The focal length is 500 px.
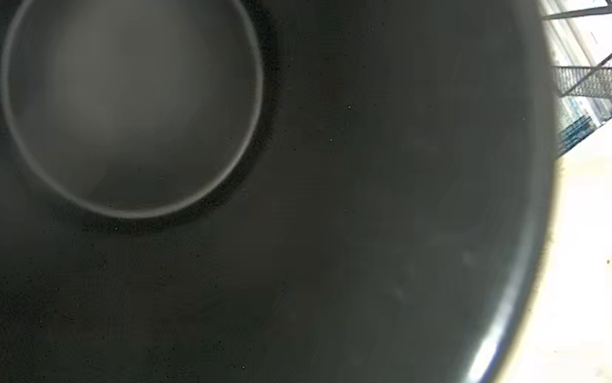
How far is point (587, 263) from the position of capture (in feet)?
1.982

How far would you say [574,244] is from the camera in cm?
63.3

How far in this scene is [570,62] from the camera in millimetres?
806

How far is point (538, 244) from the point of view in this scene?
2.18 inches

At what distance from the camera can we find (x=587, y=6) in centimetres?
74.1

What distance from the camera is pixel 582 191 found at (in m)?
0.696

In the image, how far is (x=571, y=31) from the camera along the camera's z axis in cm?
78.8

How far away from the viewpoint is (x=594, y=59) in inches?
30.63
